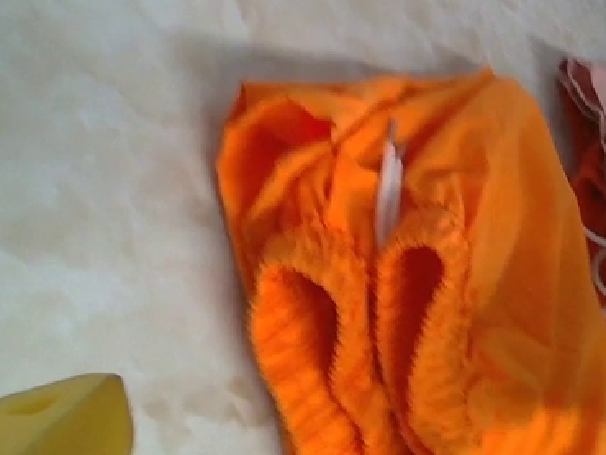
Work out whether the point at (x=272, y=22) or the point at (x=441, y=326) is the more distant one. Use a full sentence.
As for the point at (x=272, y=22) and the point at (x=441, y=326), the farther away is the point at (x=272, y=22).
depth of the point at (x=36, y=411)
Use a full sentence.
The z-distance from the camera to the point at (x=36, y=411) is 85 millimeters.
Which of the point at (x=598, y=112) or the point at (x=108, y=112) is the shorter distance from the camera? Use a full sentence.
The point at (x=598, y=112) and the point at (x=108, y=112) differ in depth, and the closer of them is the point at (x=108, y=112).
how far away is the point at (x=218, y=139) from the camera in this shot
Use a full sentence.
From the lens, the point at (x=218, y=139) is about 289 millimeters away.
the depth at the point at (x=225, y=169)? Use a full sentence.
Looking through the camera, the point at (x=225, y=169) is about 275 millimeters away.
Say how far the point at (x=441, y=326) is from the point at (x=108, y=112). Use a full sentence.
A straight line from the point at (x=441, y=326) to the point at (x=108, y=112) would be 163 millimeters long.
